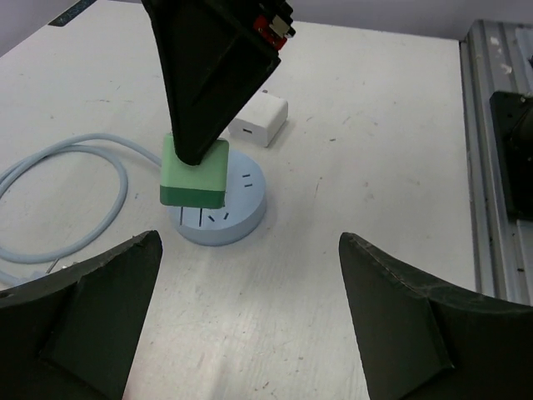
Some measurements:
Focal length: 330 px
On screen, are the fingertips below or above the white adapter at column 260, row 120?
below
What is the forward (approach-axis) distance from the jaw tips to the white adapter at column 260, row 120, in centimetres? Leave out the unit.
22.6
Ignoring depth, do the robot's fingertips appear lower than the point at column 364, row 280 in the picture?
no
